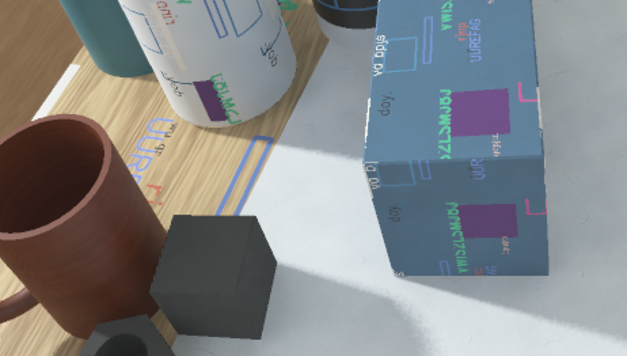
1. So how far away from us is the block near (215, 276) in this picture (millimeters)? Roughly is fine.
340
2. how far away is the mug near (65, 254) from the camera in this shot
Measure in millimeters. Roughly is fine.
330
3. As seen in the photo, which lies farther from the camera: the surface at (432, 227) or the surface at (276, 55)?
surface at (276, 55)
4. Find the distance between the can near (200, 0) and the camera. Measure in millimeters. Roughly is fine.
376
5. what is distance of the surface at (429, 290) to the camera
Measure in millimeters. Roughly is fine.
360
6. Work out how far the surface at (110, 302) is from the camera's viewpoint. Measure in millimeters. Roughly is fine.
360
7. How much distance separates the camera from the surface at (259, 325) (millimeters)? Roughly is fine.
360
